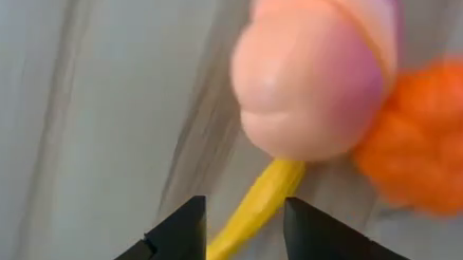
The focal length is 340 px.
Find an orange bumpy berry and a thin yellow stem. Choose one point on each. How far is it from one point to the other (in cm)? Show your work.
Orange bumpy berry: at (449, 138), depth ≈ 9.9 cm
Thin yellow stem: at (249, 217), depth ≈ 13.5 cm
Gap in the image plane ≈ 6.2 cm
Depth gap = 13.5 - 9.9 = 3.6 cm
Straight-line distance = √(gap in the image plane² + depth gap²) = √(6.2² + 3.6²) = 7.2 cm
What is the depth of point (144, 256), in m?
0.067
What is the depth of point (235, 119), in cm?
13.6
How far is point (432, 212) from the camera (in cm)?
11.0
